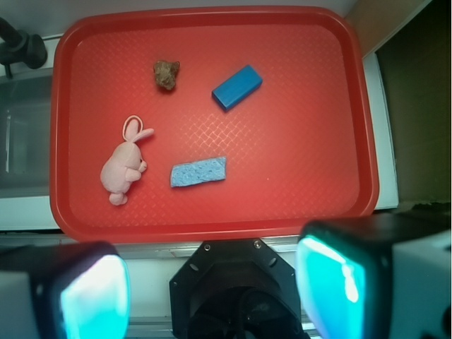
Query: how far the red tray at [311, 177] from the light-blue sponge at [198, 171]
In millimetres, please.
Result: 143
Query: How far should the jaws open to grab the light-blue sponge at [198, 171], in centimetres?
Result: 2.6
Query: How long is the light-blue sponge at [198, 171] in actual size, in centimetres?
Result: 6.4
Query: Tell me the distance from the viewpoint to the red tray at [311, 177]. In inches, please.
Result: 11.5
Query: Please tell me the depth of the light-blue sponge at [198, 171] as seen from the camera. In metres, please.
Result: 0.270
